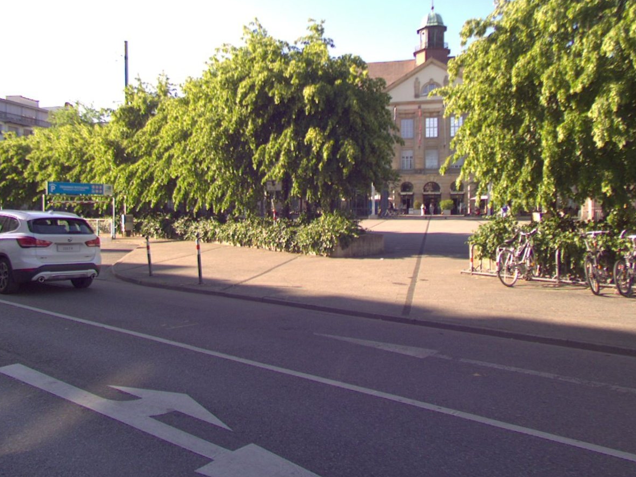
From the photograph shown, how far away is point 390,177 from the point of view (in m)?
17.3

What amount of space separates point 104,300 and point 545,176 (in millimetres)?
9110

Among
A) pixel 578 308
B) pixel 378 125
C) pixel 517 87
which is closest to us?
pixel 578 308

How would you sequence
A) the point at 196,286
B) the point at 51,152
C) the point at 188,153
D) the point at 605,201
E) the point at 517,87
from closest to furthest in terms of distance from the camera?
the point at 605,201, the point at 517,87, the point at 196,286, the point at 188,153, the point at 51,152

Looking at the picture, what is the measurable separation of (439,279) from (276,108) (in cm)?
729

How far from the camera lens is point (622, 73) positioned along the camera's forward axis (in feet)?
38.4

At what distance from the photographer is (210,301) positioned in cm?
1060

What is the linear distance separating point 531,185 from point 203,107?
1337 centimetres

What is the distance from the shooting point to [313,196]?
17158mm

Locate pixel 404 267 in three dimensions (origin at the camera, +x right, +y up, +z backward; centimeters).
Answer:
(243, -79, -1577)

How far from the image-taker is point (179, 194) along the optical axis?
23.2 meters

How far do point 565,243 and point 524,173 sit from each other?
1663mm

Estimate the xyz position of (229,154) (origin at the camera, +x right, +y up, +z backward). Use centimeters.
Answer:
(-319, 292, -1909)

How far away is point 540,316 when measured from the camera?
8.78 meters

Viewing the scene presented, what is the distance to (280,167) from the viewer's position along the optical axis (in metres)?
17.0

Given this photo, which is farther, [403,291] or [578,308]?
[403,291]

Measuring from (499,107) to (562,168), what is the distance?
1.84m

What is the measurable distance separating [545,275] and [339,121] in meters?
7.79

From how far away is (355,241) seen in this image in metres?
16.6

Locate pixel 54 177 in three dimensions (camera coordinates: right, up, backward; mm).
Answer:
(-18363, 4090, -36071)

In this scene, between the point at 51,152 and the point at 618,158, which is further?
the point at 51,152

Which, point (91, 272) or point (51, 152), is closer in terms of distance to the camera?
point (91, 272)

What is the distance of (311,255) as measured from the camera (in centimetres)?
1645
